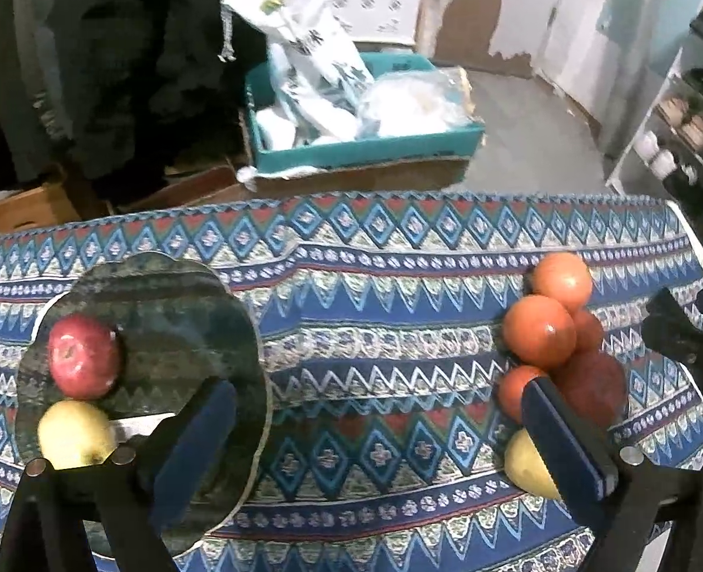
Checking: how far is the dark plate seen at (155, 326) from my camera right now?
11.2 inches.
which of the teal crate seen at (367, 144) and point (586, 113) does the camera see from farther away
Point (586, 113).
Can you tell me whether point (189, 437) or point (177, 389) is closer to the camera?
Point (189, 437).
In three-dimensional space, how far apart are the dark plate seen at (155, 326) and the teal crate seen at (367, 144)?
13.9 inches.
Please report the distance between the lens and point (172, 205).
27.7 inches.
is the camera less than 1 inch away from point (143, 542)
No.
